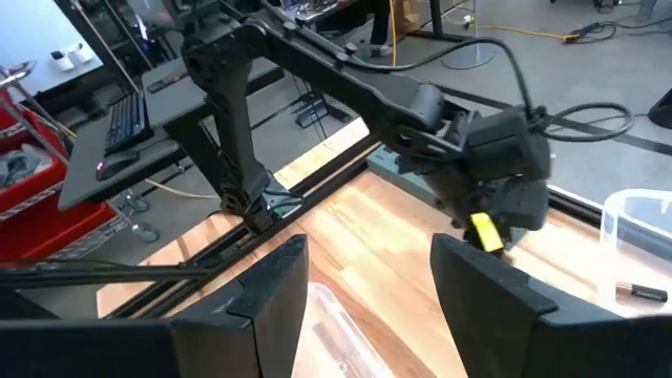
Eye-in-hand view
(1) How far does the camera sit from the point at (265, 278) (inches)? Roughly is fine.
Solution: 3 inches
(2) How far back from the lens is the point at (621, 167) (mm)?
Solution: 1649 millimetres
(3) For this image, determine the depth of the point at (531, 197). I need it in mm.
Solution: 373 millimetres
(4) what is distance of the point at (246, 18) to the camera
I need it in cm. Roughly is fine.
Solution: 37 centimetres
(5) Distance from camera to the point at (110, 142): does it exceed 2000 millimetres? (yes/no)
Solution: No
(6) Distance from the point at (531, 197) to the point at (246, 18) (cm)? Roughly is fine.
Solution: 37 centimetres
